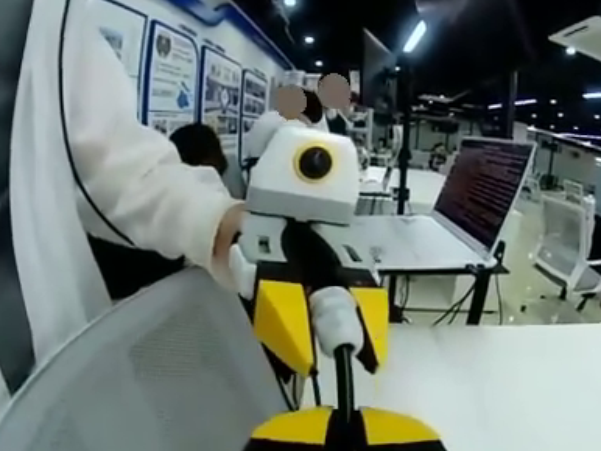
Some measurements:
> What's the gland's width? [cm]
That'd be about 2.0 centimetres.
